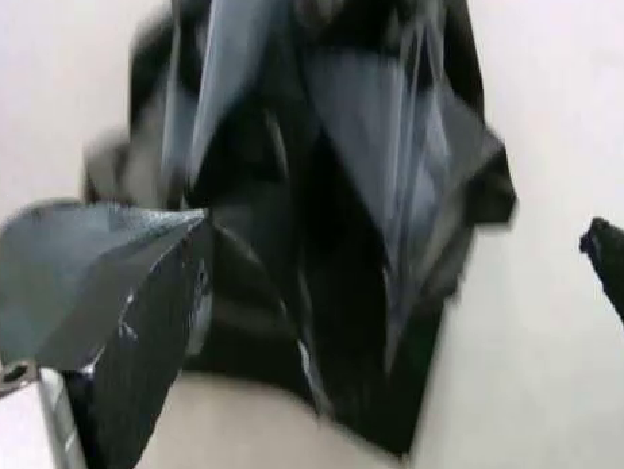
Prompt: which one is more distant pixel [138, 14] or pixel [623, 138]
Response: Pixel [138, 14] is farther.

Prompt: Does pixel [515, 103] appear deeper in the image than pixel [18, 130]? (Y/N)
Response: N

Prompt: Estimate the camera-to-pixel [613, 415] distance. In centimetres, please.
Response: It's about 40.6 centimeters away.

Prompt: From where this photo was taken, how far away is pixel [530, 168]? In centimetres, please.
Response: I'd estimate 37.3 centimeters.

